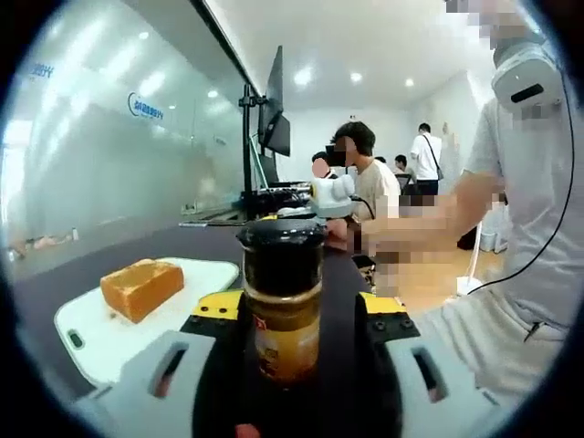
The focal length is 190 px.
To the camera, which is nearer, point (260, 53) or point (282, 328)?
point (282, 328)

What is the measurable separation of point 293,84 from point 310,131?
3.843 feet

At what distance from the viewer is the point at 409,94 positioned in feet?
7.691

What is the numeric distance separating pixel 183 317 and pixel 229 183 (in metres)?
1.557

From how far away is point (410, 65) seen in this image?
1.576 metres

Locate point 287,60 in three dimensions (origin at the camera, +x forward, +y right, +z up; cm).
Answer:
(175.4, -10.8, 175.6)

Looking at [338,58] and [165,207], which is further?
[338,58]

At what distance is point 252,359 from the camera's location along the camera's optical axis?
0.367ft

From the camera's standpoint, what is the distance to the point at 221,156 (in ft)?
4.658

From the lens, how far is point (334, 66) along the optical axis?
1880mm

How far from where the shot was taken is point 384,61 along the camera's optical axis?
5.365ft

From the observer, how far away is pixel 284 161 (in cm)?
361.9

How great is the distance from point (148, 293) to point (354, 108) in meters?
3.829

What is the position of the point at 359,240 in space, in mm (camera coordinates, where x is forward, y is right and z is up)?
(352, 118, -56)

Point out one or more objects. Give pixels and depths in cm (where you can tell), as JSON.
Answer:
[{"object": "pepper jar", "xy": [281, 297], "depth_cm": 7.1}, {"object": "toast block", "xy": [141, 286], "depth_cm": 14.5}, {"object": "white board", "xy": [109, 328]}]

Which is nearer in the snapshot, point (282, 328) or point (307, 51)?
point (282, 328)

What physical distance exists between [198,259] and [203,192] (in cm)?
93.5

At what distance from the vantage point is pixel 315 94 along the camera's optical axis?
2.681m
